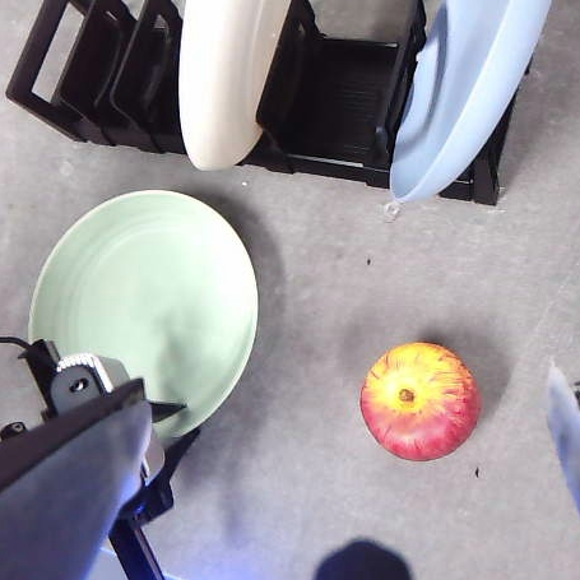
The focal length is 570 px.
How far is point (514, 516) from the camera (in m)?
0.362
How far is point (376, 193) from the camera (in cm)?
44.2
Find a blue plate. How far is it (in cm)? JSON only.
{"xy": [472, 83], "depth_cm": 27.5}
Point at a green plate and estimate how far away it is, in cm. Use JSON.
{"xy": [142, 300], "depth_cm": 47.6}
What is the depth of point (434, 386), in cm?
33.1
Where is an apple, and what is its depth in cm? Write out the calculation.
Pixel: (421, 402)
Edges: (377, 360), (462, 444)
Apparent span = √((462 - 377)² + (444 - 360)²) = 120 px
True span ≈ 6.9 cm
Depth = focal length · true span / apparent span = 570 · 6.9 / 120 = 32.8 cm
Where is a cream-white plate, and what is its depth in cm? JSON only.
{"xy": [223, 69], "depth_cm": 31.8}
